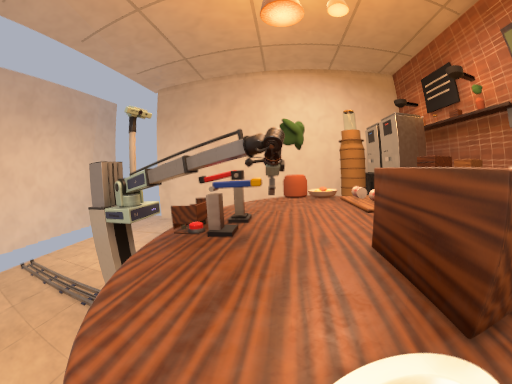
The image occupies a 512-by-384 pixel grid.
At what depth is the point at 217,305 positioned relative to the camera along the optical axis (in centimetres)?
37.4

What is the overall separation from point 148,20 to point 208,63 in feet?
6.317

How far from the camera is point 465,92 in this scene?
189.3 cm

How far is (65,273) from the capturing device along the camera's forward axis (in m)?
1.719

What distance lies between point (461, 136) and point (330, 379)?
415.7cm

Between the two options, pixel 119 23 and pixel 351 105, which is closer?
pixel 119 23

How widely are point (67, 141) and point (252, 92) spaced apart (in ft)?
15.733

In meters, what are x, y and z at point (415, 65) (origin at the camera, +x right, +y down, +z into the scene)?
(3.529, -2.799, 3.067)

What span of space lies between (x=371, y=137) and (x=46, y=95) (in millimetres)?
6940

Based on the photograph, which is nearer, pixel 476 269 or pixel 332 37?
pixel 476 269

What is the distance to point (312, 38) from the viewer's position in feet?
10.204

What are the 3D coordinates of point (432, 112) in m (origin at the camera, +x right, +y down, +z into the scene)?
(3.563, -1.605, 2.943)

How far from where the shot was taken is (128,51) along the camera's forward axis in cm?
284.2

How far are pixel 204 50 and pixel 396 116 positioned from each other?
11.938ft

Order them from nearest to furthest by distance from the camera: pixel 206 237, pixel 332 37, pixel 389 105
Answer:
pixel 206 237
pixel 332 37
pixel 389 105

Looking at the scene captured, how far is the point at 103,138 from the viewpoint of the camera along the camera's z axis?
15.845 feet

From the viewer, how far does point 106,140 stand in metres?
4.964

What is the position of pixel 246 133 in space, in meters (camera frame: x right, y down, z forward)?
(-0.223, -1.376, 4.790)

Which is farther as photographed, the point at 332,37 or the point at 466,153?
the point at 332,37

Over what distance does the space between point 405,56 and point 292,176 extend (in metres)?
4.305

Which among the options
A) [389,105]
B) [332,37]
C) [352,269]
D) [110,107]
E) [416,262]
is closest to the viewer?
[416,262]

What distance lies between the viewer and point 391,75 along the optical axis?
13.648 feet

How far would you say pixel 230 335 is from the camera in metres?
0.285
